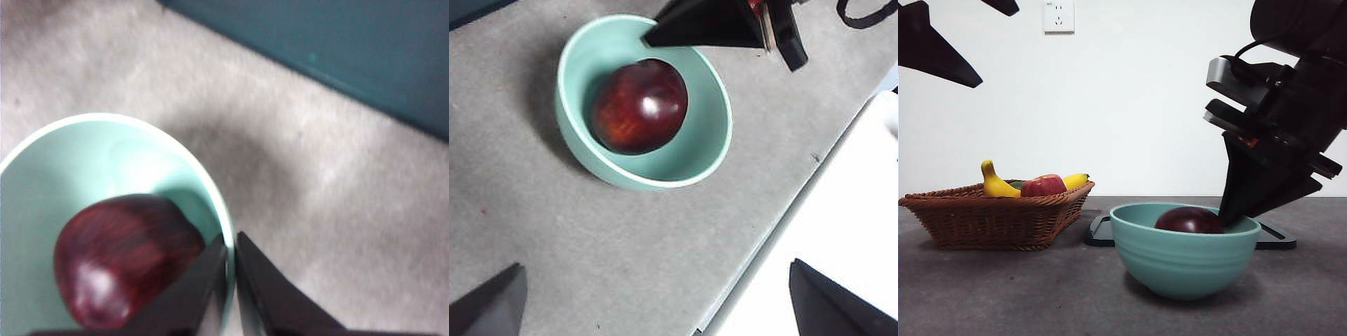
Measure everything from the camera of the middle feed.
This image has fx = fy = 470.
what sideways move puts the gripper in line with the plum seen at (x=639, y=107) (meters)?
Left 0.013m.
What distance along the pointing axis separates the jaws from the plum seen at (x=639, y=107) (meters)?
0.184m.
